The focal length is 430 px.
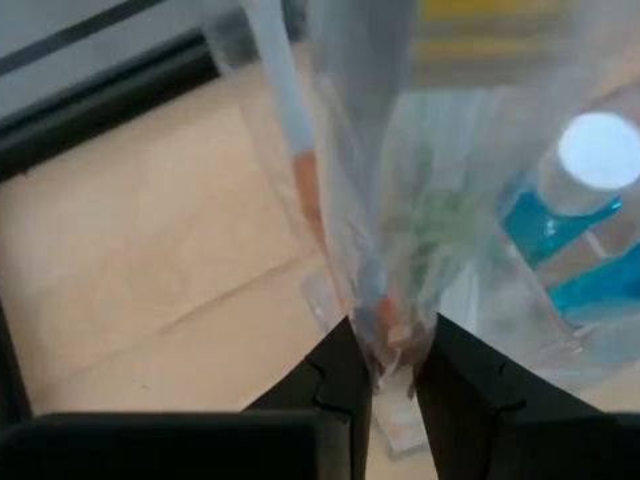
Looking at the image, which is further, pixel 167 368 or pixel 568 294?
pixel 167 368

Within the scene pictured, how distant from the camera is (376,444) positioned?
17.8cm

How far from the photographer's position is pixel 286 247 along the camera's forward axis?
211 mm

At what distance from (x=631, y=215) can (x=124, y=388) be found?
0.807 feet

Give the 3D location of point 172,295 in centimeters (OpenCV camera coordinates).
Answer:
(-7.0, 2.6, 21.0)

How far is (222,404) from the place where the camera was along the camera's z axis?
0.193m

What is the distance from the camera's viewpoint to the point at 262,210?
0.218 m

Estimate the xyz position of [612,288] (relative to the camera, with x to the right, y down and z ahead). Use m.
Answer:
(0.099, 0.017, 0.139)

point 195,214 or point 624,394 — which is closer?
point 624,394

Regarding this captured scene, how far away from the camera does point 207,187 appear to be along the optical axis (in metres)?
0.226

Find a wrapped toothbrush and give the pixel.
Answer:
(366, 200)

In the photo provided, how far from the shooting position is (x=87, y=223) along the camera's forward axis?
0.228 metres

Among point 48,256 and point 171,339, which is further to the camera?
point 48,256

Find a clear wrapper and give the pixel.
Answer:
(386, 350)

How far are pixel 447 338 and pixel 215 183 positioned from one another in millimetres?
171

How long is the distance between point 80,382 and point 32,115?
0.138 meters

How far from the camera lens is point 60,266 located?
0.222 metres

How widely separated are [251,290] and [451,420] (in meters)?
0.145

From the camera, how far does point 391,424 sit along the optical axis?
0.589 ft
